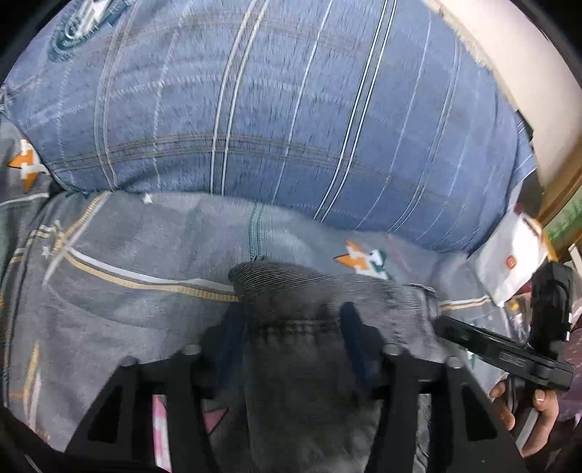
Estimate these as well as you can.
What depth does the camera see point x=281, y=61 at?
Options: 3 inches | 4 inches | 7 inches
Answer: 7 inches
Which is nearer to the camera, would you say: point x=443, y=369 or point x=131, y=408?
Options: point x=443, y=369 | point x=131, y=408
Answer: point x=131, y=408
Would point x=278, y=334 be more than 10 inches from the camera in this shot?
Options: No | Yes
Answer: No
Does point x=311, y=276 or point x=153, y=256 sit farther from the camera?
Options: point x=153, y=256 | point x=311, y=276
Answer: point x=153, y=256
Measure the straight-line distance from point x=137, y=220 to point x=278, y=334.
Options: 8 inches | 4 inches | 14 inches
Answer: 8 inches
